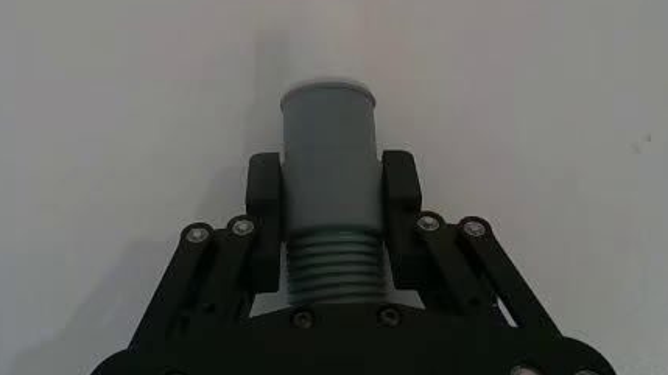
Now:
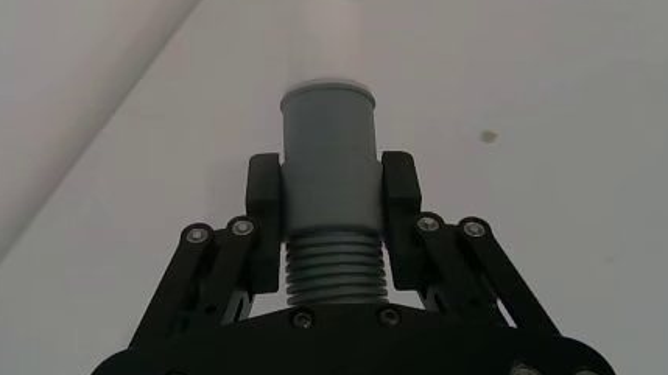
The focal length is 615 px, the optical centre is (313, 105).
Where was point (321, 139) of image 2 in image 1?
moved
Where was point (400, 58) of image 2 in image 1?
out of view
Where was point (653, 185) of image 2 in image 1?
out of view
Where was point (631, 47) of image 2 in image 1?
out of view
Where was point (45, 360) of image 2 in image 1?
out of view
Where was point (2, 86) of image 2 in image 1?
out of view
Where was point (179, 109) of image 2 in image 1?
out of view
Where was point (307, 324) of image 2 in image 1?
on the gripper
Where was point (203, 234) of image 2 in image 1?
on the gripper
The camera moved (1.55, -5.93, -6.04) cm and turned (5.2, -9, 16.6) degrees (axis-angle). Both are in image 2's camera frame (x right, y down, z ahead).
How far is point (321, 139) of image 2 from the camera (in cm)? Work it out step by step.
Match in image 1: it moved, so can't triangulate
Estimated depth ≈ 15.7 cm
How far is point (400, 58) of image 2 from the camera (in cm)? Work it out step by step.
Match in image 1: out of view, so can't triangulate
Estimated depth ≈ 28.3 cm
